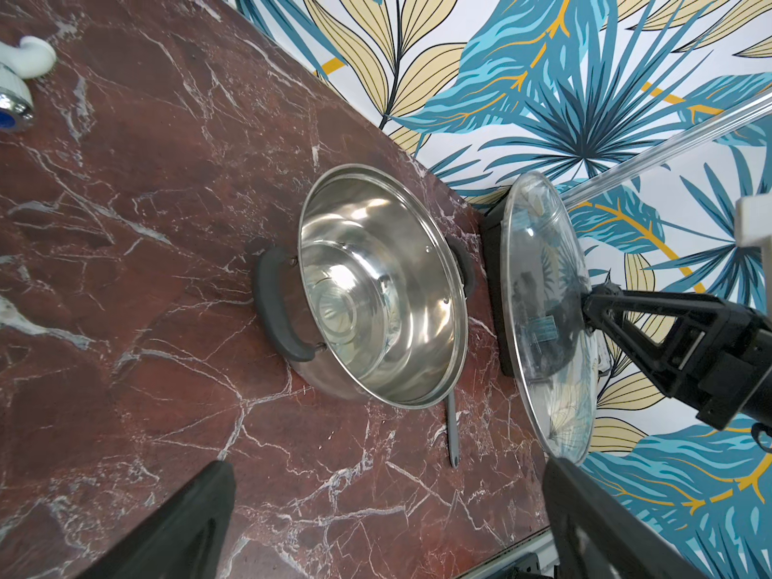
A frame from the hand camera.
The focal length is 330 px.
**Question:** Sideways distance, fingertips to the lid @ (544, 274)? Report lengths in centimetres.
**Answer:** right: 15.2 cm

**Question:** Need the left-right offset of the stainless-steel pot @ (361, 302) wrt the fingertips. Report lengths in centimetres.
**Answer:** left: 3.8 cm

**Question:** Estimate how far from the lens the stainless-steel pot is. Report lengths in centimetres.
**Answer:** 46.9 cm

**Question:** Where does the white tap fitting sit, left or right, with respect to the gripper?
**Answer:** left

**Question:** How far is the white tap fitting from where the picture was taken? Report lengths in centimetres.
**Answer:** 25.2 cm

**Question:** I'd like to know the vertical offset, gripper frame, from my fingers' line to the white tap fitting. Report lengths in centimetres.
**Answer:** up: 12.2 cm

